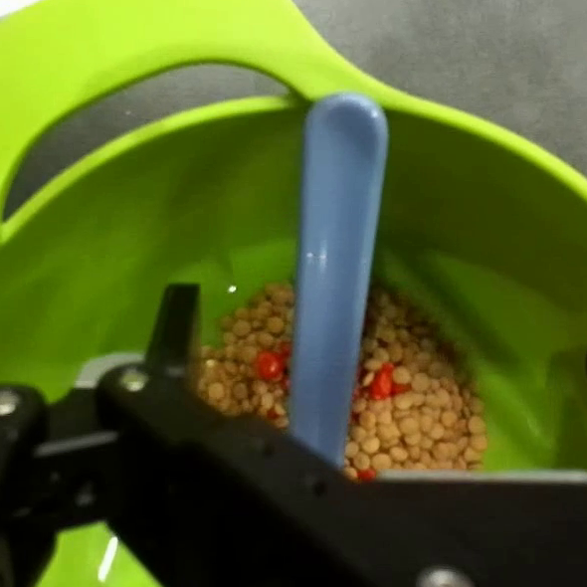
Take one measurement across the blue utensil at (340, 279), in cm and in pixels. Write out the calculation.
Real size ≈ 1.7 cm
Edge pixels: (295, 276), (369, 282)
Size in pixels = √((369 - 295)² + (282 - 276)²) = 74 px
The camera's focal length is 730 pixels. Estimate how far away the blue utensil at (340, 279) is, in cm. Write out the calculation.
Distance = focal length × real size / size in pixels = 730 × 1.7 / 74 = 16.8 cm
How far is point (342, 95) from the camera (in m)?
0.149
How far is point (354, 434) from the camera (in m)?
0.220
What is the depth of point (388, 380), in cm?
22.1
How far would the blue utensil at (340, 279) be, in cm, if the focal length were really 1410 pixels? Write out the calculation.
Distance = focal length × real size / size in pixels = 1410 × 1.7 / 74 = 32.4 cm
